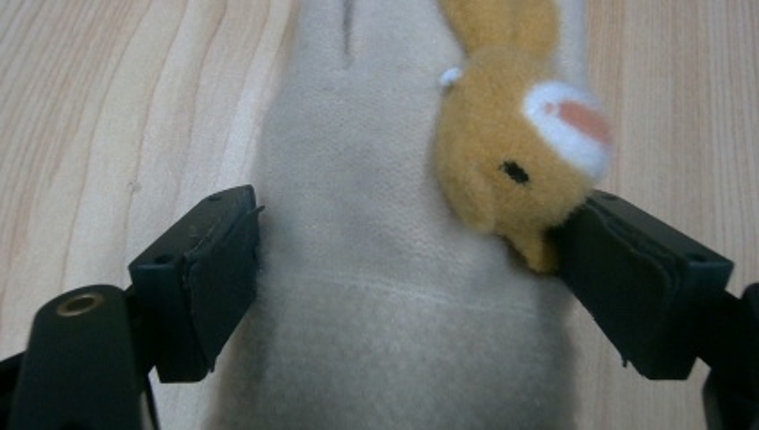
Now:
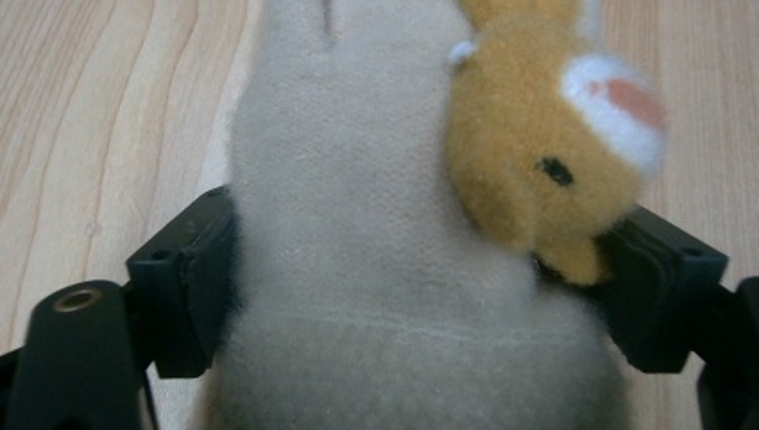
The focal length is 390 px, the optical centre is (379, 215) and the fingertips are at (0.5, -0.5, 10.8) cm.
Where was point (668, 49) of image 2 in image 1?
[630, 58]
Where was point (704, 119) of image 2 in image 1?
[656, 118]
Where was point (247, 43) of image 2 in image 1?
[270, 36]
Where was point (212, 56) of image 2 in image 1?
[238, 44]
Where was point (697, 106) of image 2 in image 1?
[651, 107]
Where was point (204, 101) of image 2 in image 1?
[231, 83]
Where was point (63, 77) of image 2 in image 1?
[107, 57]
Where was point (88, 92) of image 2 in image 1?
[129, 70]
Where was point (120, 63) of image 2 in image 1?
[158, 47]
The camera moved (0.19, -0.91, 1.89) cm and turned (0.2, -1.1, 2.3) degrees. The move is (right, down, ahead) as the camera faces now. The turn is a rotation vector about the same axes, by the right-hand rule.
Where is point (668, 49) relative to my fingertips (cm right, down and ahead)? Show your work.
Match in image 1: (630, 58)
Lens distortion: small
Without the rotation = (630, 58) rotated by (-0.2, 1.1, -2.3) degrees = (634, 47)
Parallax in x = 634 − 668 = -34 px
Pixels from centre = 634 − 379 = 255 px
Depth = (focal length × move right − pixels from centre × move ahead) / parallax = (390 × 0.19 − 255 × 1.89) / (-34) = (74.1 − 481.95) / (-34) = -407.85 / (-34) = 12.0 cm
Right of the camera = (x − centre x) × depth / focal length = (668 − 379) × 12.0 / 390 = 8.9 cm
Down from the camera = (y − centre y) × depth / focal length = (49 − 215) × 12.0 / 390 = -5.1 cm
Offset = (right, down, depth) − fingertips = (8.9, -5.1, 12.0) − (0.5, -0.5, 10.8) = (8.4, -4.6, 1.2) cm
Between the fingers? no
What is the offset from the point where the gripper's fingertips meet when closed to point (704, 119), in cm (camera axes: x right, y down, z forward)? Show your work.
Match in image 1: (656, 118)
Lens distortion: small
Without the rotation = (656, 118) rotated by (-0.2, 1.1, -2.3) degrees = (663, 107)
Parallax in x = 663 − 704 = -41 px
Pixels from centre = 663 − 379 = 284 px
Depth = (focal length × move right − pixels from centre × move ahead) / parallax = (390 × 0.19 − 284 × 1.89) / (-41) = (74.1 − 536.76) / (-41) = -462.66 / (-41) = 11.3 cm
Right of the camera = (x − centre x) × depth / focal length = (704 − 379) × 11.3 / 390 = 9.4 cm
Down from the camera = (y − centre y) × depth / focal length = (119 − 215) × 11.3 / 390 = -2.8 cm
Offset = (right, down, depth) − fingertips = (9.4, -2.8, 11.3) − (0.5, -0.5, 10.8) = (8.9, -2.3, 0.5) cm
Between the fingers? no
